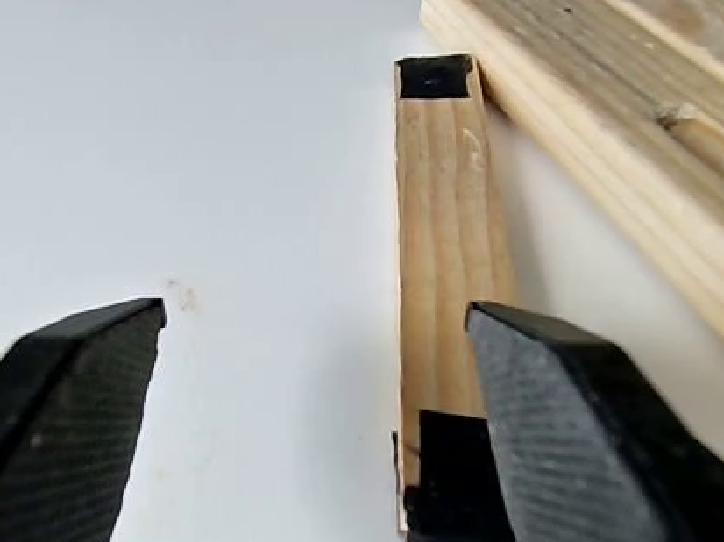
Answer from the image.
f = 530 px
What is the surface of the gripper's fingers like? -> The inner faces of the fingers have a fine ribbed texture.
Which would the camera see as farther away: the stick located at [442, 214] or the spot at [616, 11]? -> The spot at [616, 11].
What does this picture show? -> Two dark gripper fingers are over a white surface, near a flat wooden strip with black ends and some thicker pieces of wood at the upper right.
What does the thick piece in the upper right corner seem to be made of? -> It seems to be made of light-coloured wood.
